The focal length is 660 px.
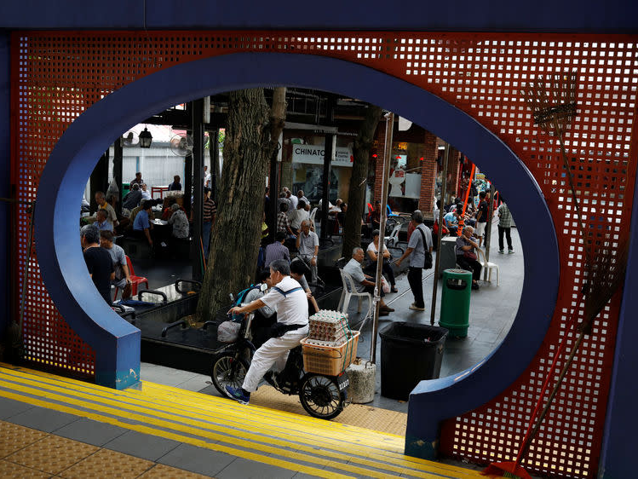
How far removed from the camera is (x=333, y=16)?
14.5 ft

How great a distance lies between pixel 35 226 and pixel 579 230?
170 inches

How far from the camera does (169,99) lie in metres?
5.03

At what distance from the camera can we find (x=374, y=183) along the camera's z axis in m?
26.4

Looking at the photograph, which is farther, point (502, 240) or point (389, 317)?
point (502, 240)

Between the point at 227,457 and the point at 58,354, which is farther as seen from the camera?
the point at 58,354

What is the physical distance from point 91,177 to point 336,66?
15.3 m

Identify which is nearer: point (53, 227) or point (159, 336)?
point (53, 227)

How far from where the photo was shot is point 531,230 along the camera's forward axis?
4075mm

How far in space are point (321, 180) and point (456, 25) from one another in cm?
2434

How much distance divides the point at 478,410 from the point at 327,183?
1498 centimetres

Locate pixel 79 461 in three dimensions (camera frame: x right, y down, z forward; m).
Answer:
(-1.39, 1.29, 3.85)

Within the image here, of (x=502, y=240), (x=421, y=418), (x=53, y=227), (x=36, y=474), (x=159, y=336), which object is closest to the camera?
(x=36, y=474)

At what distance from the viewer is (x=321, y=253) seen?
639 inches

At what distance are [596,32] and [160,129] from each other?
98.7 feet

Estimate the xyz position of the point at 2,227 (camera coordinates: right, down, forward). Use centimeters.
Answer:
(-280, -11, 587)

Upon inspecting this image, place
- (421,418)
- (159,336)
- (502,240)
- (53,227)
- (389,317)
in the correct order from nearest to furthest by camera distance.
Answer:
(421,418), (53,227), (159,336), (389,317), (502,240)

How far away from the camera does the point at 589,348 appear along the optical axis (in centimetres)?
417

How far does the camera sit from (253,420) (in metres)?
5.35

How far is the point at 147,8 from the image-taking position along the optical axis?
498cm

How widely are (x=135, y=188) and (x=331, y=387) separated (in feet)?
46.4

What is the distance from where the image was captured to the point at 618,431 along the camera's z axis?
155 inches

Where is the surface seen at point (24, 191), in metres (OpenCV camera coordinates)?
(-2.59, -0.42, 5.81)
